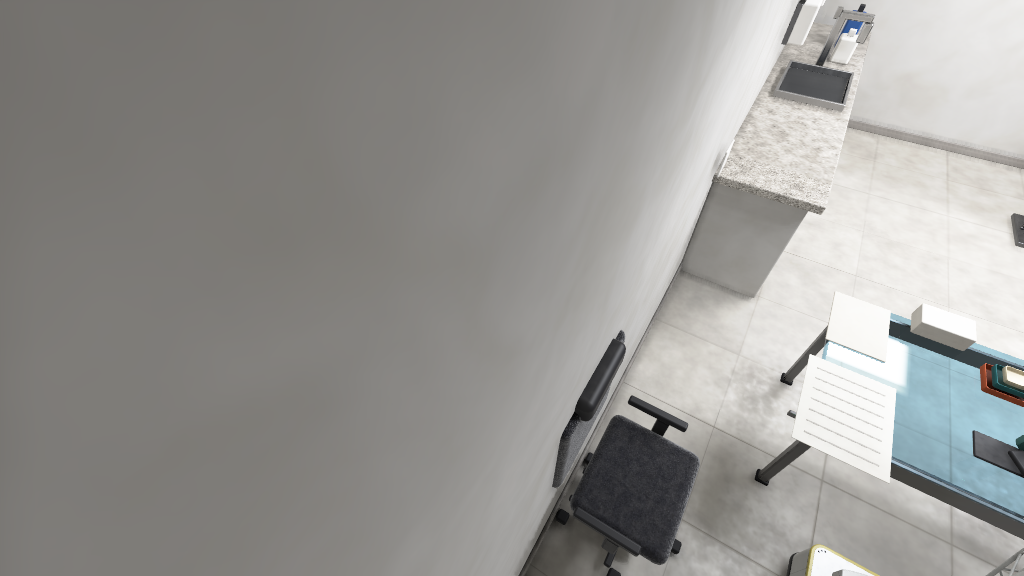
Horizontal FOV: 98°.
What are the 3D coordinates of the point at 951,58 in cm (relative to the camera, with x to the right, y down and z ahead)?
(405.6, -211.8, 414.3)

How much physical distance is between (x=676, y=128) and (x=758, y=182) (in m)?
2.020

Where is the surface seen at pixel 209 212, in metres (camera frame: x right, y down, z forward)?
(-0.132, -0.033, 0.197)

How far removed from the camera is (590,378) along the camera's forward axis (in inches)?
60.69

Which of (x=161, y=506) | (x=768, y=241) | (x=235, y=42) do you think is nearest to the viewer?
(x=235, y=42)

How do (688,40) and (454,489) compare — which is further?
(688,40)

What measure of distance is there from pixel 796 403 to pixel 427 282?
313.2 centimetres

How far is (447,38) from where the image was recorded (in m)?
0.281

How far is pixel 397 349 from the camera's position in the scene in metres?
0.377

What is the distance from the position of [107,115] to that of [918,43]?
6.065 metres

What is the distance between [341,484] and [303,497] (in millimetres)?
44

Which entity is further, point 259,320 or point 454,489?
point 454,489

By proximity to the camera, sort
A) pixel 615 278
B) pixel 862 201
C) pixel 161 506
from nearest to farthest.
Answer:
pixel 161 506 → pixel 615 278 → pixel 862 201

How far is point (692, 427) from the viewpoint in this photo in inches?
106.61

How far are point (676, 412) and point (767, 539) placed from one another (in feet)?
2.496

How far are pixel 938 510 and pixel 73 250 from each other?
138.08 inches

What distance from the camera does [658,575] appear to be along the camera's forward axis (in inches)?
87.21

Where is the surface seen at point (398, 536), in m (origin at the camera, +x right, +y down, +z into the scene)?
(-0.140, 0.307, 0.554)

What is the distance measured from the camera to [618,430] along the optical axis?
213.3cm

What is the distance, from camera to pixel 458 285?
427 millimetres

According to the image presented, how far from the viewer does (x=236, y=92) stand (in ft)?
0.612

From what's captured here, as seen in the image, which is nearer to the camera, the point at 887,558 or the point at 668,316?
the point at 887,558

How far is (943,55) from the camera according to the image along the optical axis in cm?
415.8
